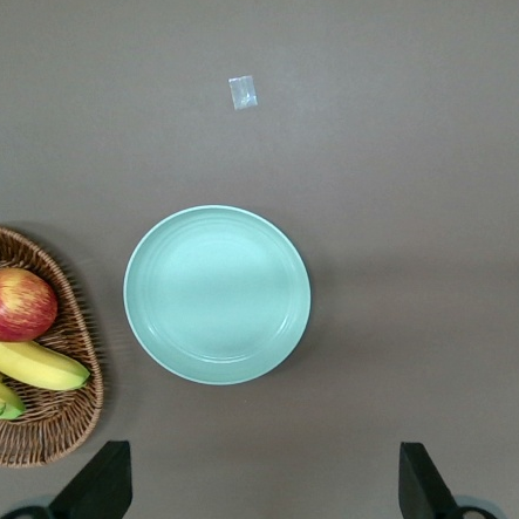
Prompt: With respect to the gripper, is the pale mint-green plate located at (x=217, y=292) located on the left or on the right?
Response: left

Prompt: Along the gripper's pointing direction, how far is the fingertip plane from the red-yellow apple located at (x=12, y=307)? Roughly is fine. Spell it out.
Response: twenty-six centimetres

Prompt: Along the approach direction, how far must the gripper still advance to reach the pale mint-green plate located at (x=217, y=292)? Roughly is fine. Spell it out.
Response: thirty-four centimetres

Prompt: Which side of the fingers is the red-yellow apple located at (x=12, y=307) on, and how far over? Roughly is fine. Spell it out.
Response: twenty-six centimetres left

